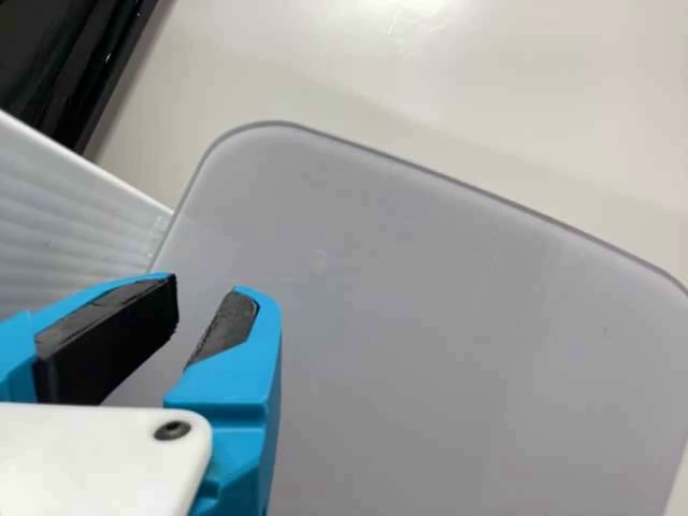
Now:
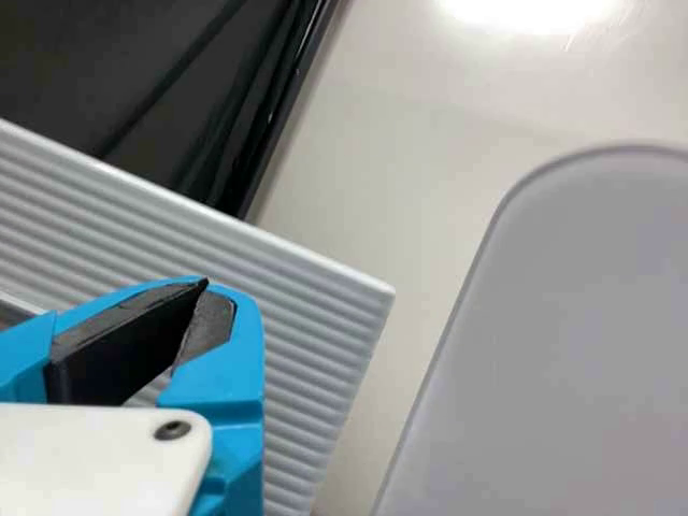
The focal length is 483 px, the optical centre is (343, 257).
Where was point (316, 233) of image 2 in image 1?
[154, 180]
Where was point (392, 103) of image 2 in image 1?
[234, 60]
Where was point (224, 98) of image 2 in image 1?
[55, 32]
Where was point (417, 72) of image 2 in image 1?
[258, 33]
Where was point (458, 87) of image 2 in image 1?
[295, 54]
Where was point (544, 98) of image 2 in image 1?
[366, 74]
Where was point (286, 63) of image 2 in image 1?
[127, 4]
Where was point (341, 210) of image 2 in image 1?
[180, 159]
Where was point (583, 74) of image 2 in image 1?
[398, 58]
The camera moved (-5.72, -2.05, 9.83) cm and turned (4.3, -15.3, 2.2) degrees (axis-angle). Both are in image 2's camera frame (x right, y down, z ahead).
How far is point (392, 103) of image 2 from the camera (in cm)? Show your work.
Match in image 1: (234, 60)
Lens distortion: small
Corrected for the turn = (234, 60) rotated by (-4.3, 15.3, -2.2) degrees = (360, 107)
Shift in x = 360 − 392 = -32 px
Pixels from centre = 360 − 343 = 17 px
Depth = (focal length × move right − pixels from centre × move ahead) ÷ shift = (483 × (-5.72) − 17 × 9.83) ÷ (-32) = (-2762.76 − 167.11) ÷ (-32) = -2929.87 ÷ (-32) = 91.6 cm
